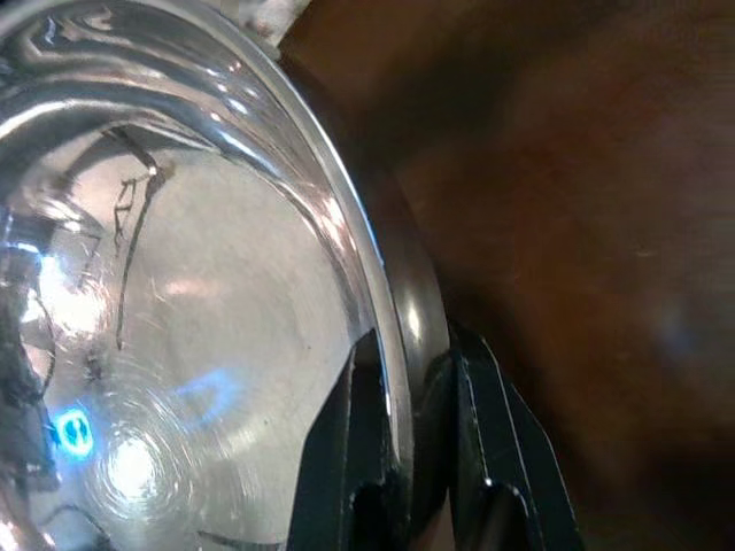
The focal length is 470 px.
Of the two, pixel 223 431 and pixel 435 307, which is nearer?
pixel 435 307

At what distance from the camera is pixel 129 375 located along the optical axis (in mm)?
147

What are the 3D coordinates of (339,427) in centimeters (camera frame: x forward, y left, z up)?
(7.2, 0.5, -2.4)

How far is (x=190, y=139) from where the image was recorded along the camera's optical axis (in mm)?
125

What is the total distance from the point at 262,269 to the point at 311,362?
2.7 cm

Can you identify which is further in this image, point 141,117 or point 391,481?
point 141,117

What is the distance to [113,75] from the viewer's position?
0.123m

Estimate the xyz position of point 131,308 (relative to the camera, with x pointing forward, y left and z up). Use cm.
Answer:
(14.6, 7.5, -1.1)

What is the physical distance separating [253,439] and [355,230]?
3.03 inches

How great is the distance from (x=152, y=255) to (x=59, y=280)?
0.137 feet

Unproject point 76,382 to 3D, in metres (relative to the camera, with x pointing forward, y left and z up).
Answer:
(0.155, 0.098, -0.037)

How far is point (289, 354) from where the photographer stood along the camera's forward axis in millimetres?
118

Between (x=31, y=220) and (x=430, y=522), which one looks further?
(x=31, y=220)

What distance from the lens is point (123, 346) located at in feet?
0.486

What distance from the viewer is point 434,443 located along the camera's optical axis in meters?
0.075

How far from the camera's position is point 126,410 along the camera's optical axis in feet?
0.481

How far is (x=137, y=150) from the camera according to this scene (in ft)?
0.441

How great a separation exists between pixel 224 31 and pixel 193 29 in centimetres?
1.4

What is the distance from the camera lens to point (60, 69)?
0.127 meters

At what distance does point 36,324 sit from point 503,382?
157 mm

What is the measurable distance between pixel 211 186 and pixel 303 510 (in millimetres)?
91
